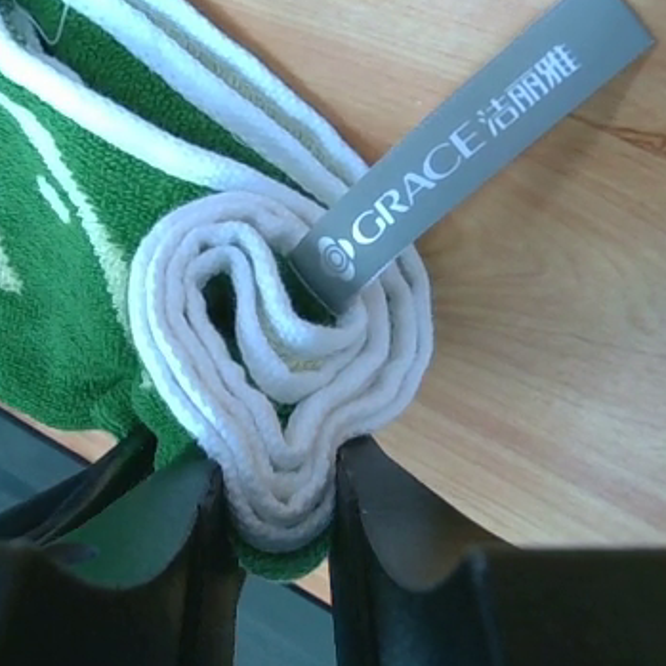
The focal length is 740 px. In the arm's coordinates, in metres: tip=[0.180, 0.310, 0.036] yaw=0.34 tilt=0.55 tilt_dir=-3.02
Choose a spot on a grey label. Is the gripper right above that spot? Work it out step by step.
Grey label: at (590, 37)
Where the gripper would land: (339, 342)
Offset right in the picture: about 0.036 m
Offset up in the picture: about 0.077 m
Picture right, in the arm's axes = (cos(yaw), sin(yaw)) = (cos(0.34), sin(0.34)) = (0.943, 0.333)
Picture up, in the arm's axes = (-sin(yaw), cos(yaw)) = (-0.333, 0.943)
Move = offset right * picture right + offset up * picture up = 0.036 * (0.943, 0.333) + 0.077 * (-0.333, 0.943) = (0.008, 0.085) m
Target = tip + move = (0.180, 0.310) + (0.008, 0.085) = (0.188, 0.395) m
Distance to move = sqrt(0.008^2 + 0.085^2) = 0.085 m
Lined up (within 0.02 m)? 0.085 >= 0.02, so no
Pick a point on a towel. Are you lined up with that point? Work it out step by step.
Towel: at (115, 180)
Where the gripper would land: (339, 342)
Offset right in the picture: about -0.037 m
Offset up in the picture: about 0.042 m
Picture right, in the arm's axes = (cos(yaw), sin(yaw)) = (cos(0.34), sin(0.34)) = (0.943, 0.333)
Picture up, in the arm's axes = (-sin(yaw), cos(yaw)) = (-0.333, 0.943)
Move = offset right * picture right + offset up * picture up = -0.037 * (0.943, 0.333) + 0.042 * (-0.333, 0.943) = (-0.049, 0.027) m
Target = tip + move = (0.180, 0.310) + (-0.049, 0.027) = (0.131, 0.337) m
Distance to move = sqrt((-0.049)^2 + 0.027^2) = 0.056 m
Lined up (within 0.02 m)? 0.056 >= 0.02, so no
